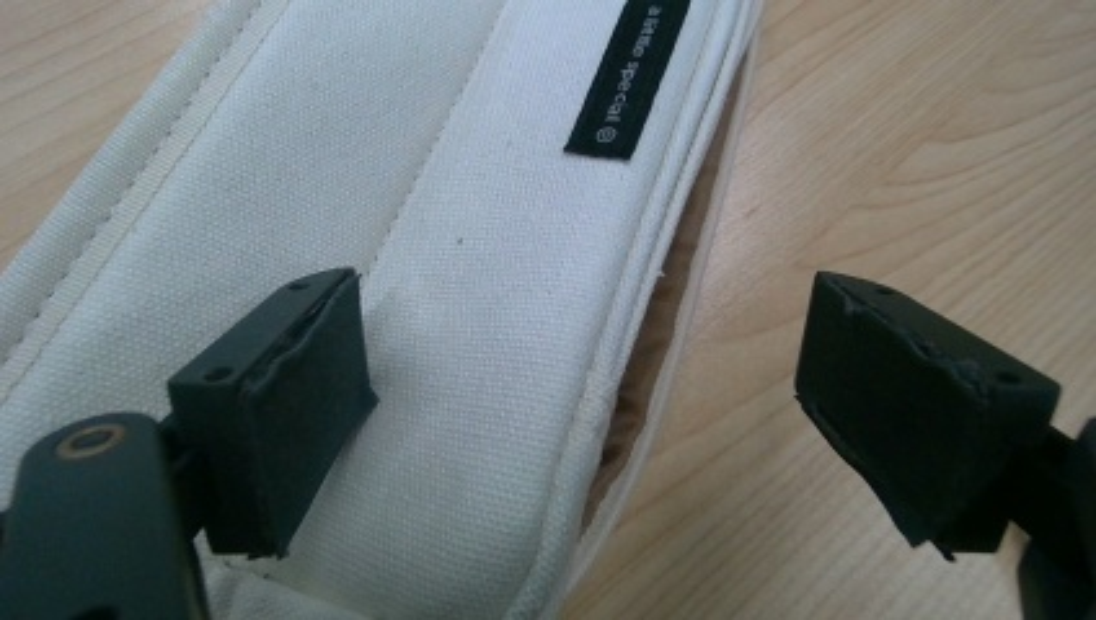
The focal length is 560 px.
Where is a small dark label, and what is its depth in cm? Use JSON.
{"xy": [606, 133], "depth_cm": 12.5}
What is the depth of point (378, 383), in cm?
10.8
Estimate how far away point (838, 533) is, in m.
0.122
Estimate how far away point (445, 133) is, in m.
0.139
